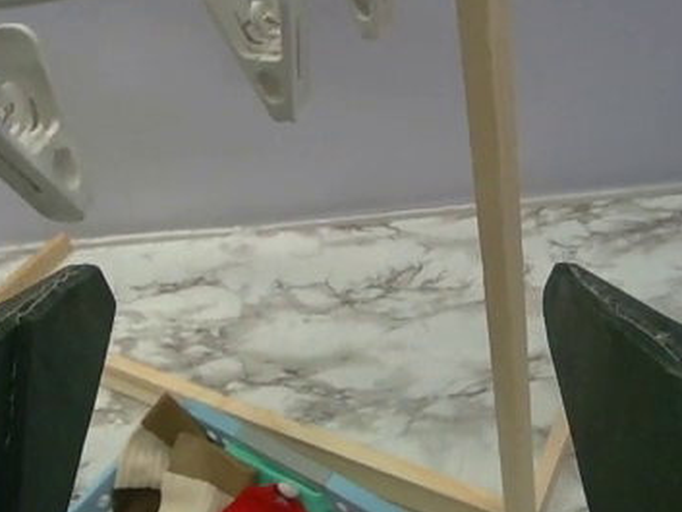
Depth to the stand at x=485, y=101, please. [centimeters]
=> 28.8 centimeters.
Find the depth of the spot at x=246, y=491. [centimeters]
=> 52.9 centimeters.
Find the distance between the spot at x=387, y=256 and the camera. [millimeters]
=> 775 millimeters.
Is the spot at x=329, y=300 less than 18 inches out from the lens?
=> No.
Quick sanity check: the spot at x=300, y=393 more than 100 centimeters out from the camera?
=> No.
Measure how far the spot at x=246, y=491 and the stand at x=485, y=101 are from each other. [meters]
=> 0.346 meters.
